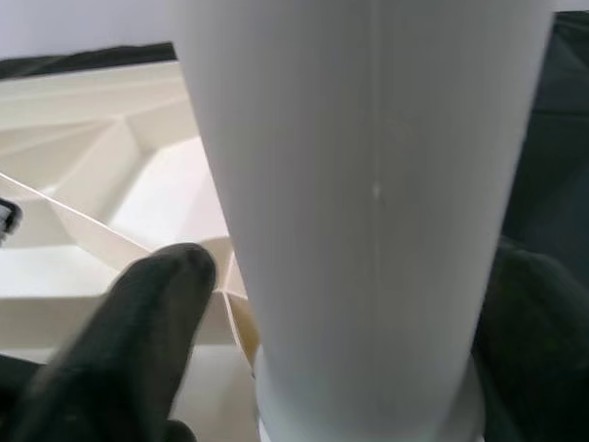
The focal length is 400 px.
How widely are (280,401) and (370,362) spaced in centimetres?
2.2

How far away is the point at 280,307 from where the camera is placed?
0.06 meters

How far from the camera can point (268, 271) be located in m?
0.06

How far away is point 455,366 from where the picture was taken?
2.64 inches

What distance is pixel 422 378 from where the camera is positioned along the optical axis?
6.3 cm

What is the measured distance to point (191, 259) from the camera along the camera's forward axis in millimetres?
84

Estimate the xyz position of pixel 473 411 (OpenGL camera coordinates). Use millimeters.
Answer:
(32, -34, -71)

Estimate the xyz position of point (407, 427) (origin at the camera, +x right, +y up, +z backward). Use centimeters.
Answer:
(1.9, -3.5, -6.7)

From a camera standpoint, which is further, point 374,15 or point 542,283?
point 542,283

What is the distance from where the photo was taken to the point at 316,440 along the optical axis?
0.07 m

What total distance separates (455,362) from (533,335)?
0.044 feet

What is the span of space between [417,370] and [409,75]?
4.4 centimetres

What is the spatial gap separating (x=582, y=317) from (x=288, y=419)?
0.172 ft

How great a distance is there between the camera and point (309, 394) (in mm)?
68

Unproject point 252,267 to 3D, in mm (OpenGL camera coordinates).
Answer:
(-7, -7, -63)

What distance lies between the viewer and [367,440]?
0.07 m

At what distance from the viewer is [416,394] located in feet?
0.21

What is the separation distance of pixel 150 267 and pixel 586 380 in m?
0.07

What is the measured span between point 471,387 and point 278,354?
3.6cm

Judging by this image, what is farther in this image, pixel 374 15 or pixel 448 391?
pixel 448 391
